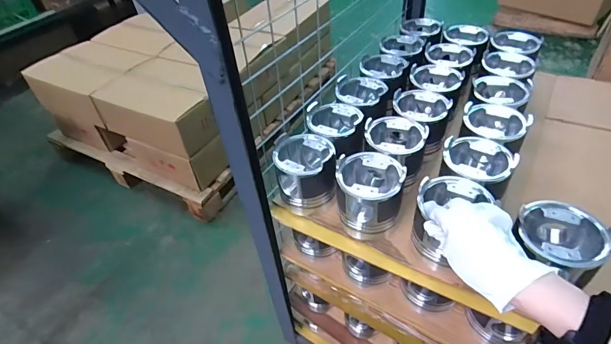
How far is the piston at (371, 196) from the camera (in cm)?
57.9
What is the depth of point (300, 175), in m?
0.576
